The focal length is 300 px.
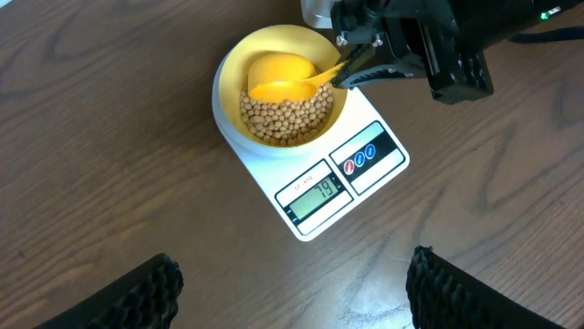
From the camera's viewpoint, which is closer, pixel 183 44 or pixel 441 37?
pixel 441 37

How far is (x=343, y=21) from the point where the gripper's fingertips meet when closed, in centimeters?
11.4

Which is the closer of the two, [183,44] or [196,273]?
[196,273]

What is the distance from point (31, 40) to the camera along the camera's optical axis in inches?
14.77

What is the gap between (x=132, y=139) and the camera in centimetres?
35.0

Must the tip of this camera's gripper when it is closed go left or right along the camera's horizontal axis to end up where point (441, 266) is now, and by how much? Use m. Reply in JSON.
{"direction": "right", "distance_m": 0.041}

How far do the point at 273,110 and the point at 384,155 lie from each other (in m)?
0.13

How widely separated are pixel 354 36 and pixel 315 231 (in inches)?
8.25

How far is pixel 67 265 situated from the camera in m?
0.33

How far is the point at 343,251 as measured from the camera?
1.063 ft

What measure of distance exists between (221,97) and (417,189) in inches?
9.16

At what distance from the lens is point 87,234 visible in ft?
1.09

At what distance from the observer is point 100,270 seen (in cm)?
32.6

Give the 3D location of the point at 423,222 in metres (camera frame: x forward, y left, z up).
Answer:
(0.327, -0.144, -0.064)

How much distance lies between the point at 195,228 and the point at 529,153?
0.39 meters

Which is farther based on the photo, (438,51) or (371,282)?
(371,282)

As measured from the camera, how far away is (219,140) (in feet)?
1.14

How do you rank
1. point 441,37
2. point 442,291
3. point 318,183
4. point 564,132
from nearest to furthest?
point 442,291, point 441,37, point 318,183, point 564,132

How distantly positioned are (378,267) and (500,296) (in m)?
0.27

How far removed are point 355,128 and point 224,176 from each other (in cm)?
15.6

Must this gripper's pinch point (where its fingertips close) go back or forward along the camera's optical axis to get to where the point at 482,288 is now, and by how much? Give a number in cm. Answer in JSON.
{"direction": "back", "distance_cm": 2.6}

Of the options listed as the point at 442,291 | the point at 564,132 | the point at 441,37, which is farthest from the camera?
the point at 564,132

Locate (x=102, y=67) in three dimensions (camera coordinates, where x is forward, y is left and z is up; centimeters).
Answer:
(36.7, 24.0, 12.2)

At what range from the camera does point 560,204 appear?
329 millimetres

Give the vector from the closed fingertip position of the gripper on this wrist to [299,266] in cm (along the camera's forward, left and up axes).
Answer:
(22.7, -0.7, -7.6)

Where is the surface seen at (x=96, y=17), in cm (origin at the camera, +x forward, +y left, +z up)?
(37.9, 25.6, 19.0)

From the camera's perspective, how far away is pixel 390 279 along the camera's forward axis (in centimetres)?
31.8
